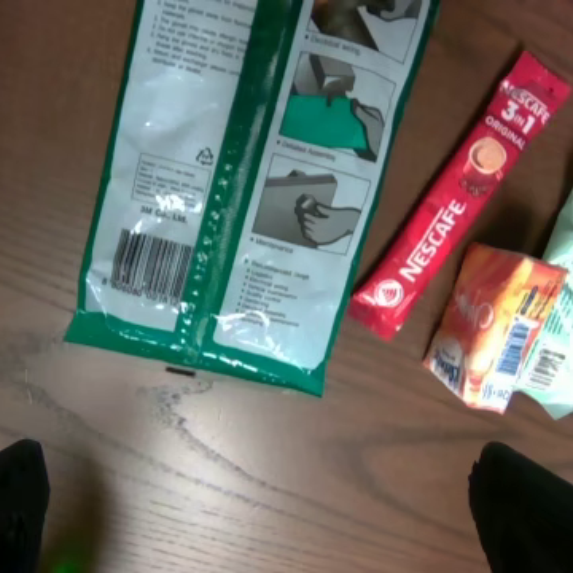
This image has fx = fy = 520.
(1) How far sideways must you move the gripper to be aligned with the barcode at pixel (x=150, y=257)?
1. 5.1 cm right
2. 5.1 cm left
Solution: 2.
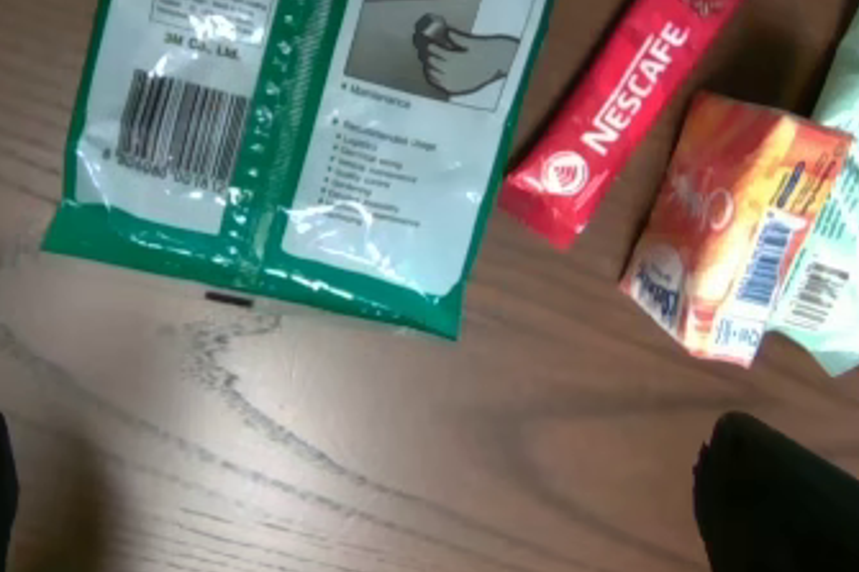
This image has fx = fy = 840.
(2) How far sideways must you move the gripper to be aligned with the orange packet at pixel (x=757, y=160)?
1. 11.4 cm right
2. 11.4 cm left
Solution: 1.
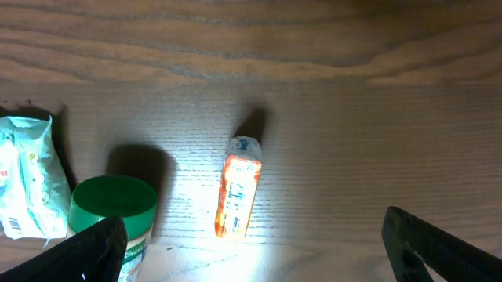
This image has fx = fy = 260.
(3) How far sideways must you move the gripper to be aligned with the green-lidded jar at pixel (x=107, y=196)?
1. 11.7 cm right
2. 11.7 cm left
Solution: 2.
